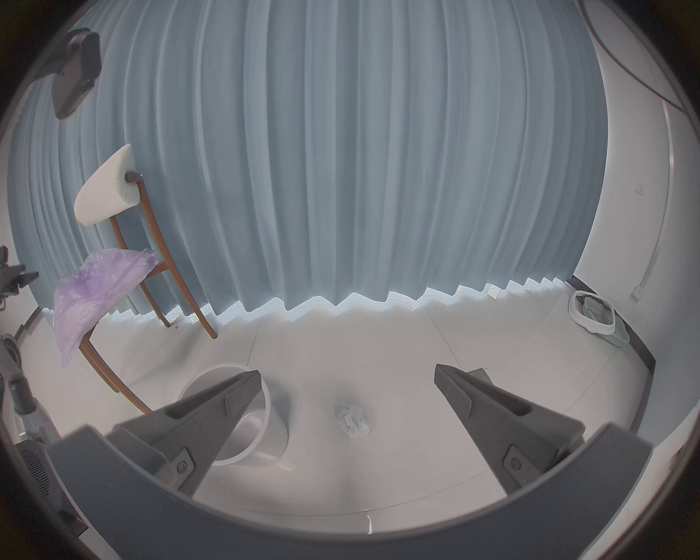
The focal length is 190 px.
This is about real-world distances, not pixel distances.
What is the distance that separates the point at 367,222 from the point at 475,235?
18.88 inches

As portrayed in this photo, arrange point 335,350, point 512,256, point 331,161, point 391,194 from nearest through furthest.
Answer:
point 331,161
point 391,194
point 335,350
point 512,256

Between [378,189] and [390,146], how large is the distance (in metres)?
0.150

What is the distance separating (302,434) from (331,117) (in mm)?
916

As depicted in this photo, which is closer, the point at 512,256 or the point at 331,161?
the point at 331,161

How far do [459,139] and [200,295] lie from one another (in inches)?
52.34

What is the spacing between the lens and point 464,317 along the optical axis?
80.3 centimetres

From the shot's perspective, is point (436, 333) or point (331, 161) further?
point (436, 333)

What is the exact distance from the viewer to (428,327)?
0.768 meters

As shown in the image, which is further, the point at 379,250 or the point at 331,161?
the point at 379,250

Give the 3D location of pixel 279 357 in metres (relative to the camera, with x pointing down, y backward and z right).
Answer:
(0.285, -0.655, -0.264)

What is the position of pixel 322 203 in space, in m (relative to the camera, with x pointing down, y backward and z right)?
(-0.274, -0.641, -0.101)

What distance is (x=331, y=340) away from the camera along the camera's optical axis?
2.389 ft

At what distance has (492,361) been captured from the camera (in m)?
0.591

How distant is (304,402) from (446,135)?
0.979 metres

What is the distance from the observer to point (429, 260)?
0.778 meters

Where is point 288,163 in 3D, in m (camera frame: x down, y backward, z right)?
(-0.387, -0.546, -0.205)

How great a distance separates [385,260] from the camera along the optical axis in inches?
29.72

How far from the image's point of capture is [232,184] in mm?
548

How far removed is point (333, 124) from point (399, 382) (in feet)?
2.736

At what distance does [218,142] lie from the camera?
445 mm

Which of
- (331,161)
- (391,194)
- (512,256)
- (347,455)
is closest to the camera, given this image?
(347,455)

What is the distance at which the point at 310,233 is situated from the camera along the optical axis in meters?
0.734
